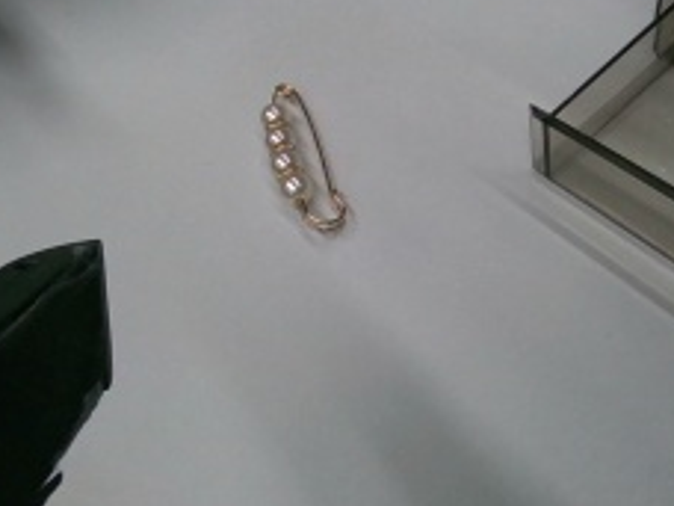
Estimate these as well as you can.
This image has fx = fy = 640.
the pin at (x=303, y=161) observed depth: 0.24 m
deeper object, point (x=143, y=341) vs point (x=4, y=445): point (x=143, y=341)
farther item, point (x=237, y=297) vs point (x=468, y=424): point (x=237, y=297)
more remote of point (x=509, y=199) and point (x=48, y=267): point (x=509, y=199)
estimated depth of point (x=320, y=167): 0.23 m
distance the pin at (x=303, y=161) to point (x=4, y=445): 0.18 m
